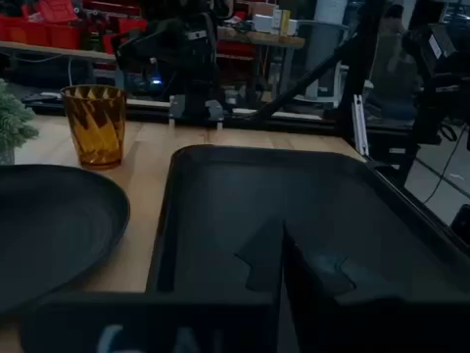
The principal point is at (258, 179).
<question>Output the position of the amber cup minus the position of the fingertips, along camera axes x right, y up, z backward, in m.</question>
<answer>(-0.235, 0.125, -0.328)</answer>
